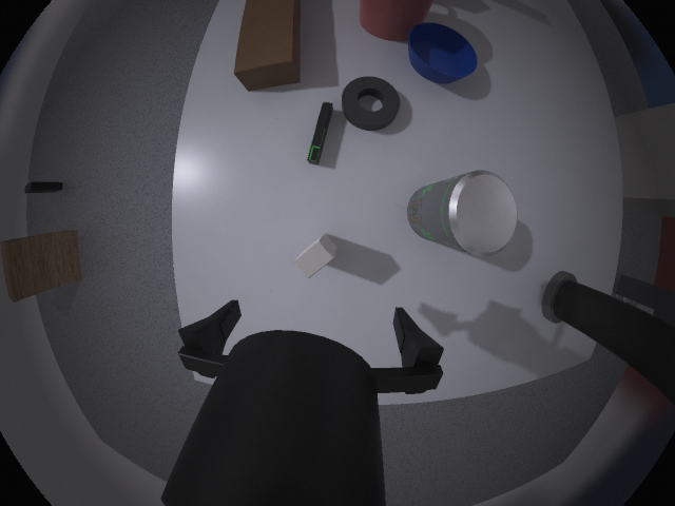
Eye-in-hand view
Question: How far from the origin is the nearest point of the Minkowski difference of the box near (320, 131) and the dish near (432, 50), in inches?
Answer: approx. 5 inches

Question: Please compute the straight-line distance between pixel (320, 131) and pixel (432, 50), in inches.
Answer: approx. 8 inches

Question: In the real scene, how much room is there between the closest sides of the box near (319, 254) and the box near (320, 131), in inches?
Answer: approx. 3 inches

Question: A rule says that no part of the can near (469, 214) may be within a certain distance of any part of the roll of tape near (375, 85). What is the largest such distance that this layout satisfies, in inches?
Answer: approx. 3 inches

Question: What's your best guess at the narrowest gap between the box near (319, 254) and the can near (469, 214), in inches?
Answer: approx. 4 inches

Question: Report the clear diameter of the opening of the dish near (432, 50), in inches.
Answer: approx. 4 inches

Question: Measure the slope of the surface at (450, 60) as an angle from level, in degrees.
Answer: approx. 1 deg

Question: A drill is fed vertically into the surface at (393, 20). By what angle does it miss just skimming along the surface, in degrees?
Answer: approx. 1 deg

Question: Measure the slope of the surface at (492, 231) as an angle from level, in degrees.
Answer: approx. 0 deg

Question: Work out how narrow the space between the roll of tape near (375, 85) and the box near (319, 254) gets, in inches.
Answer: approx. 5 inches

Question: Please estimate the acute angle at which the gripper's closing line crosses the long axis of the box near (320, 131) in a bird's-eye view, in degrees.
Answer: approx. 78 deg

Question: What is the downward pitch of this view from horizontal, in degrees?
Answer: approx. 81 deg

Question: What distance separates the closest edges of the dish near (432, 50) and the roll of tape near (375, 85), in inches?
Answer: approx. 2 inches

